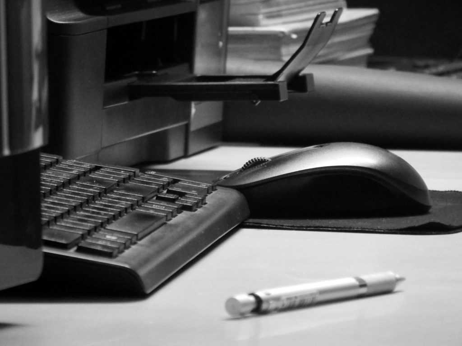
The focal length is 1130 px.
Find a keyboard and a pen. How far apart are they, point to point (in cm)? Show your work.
Keyboard: at (127, 224), depth ≈ 61.7 cm
Pen: at (311, 293), depth ≈ 56.5 cm
Gap in the image plane ≈ 10.2 cm
Depth gap = 61.7 − 56.5 = 5.2 cm
Distance = √(gap in the image plane² + depth gap²) = √(10.2² + 5.2²) = 11.4 cm
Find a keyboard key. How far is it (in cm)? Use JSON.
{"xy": [137, 224], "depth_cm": 61.9}
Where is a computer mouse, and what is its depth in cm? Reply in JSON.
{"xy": [330, 183], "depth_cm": 71.9}
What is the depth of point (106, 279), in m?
0.575
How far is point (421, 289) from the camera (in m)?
0.598
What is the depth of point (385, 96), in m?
0.988
